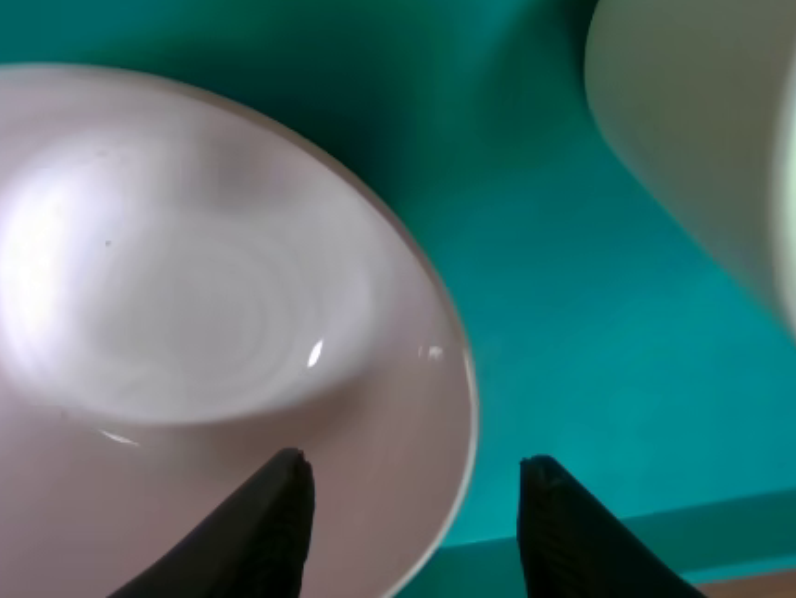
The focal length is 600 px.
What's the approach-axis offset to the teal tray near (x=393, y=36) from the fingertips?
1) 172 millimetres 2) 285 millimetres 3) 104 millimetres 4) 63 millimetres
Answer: 4) 63 millimetres
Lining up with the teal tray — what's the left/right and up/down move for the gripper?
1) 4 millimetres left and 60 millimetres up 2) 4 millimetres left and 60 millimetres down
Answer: 1) 4 millimetres left and 60 millimetres up
